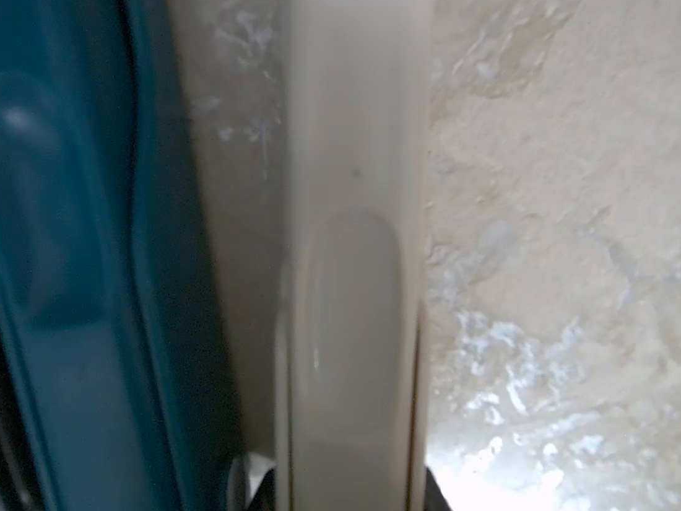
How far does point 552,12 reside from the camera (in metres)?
0.085

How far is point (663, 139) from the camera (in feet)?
0.289

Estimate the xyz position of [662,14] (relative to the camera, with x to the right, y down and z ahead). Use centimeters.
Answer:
(6.7, -4.7, 8.4)

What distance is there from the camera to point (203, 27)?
0.289ft

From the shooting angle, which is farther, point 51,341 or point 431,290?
point 431,290

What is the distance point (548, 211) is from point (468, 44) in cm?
3.8

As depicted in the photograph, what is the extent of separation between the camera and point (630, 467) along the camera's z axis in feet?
0.336

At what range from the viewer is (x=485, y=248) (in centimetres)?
9.4

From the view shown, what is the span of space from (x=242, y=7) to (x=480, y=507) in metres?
0.124

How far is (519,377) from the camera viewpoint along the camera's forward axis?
0.099m

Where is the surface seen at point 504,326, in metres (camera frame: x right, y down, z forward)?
(0.039, 0.015, 0.097)

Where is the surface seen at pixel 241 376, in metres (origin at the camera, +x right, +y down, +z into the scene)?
(-0.024, 0.027, 0.102)

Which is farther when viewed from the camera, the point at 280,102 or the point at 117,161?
the point at 280,102

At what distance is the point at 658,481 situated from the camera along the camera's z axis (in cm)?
10.3

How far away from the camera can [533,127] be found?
8.9cm

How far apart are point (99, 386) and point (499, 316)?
0.266ft

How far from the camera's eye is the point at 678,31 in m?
0.084

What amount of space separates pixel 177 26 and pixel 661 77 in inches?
4.07

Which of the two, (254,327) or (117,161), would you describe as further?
(254,327)

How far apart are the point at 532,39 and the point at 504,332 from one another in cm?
6.1

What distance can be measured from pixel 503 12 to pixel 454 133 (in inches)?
0.98
